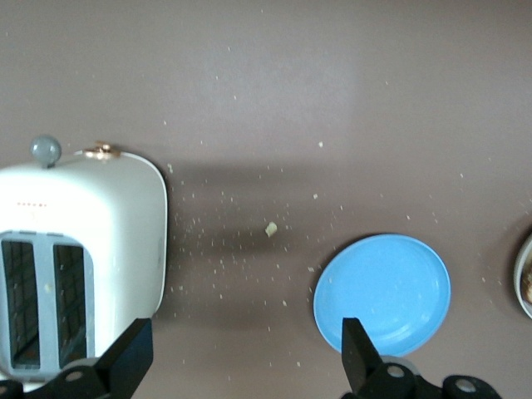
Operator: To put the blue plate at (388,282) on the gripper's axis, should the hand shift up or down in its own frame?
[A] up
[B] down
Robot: [B]
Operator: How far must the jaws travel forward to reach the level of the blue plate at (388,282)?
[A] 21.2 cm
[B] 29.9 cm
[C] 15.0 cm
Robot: [B]
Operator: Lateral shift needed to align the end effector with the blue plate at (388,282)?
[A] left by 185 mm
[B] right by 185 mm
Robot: [B]
